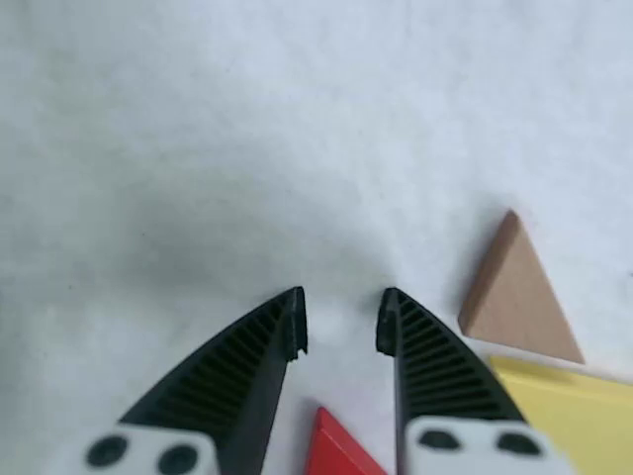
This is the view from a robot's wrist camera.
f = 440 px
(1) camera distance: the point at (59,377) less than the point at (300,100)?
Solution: No.
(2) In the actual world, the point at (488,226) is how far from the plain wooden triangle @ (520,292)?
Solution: Just about 0.7 inches.
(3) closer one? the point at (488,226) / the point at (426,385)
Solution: Closer: the point at (426,385)
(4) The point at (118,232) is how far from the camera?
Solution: Somewhere near 4.6 inches.
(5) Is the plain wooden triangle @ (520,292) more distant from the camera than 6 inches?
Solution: No.
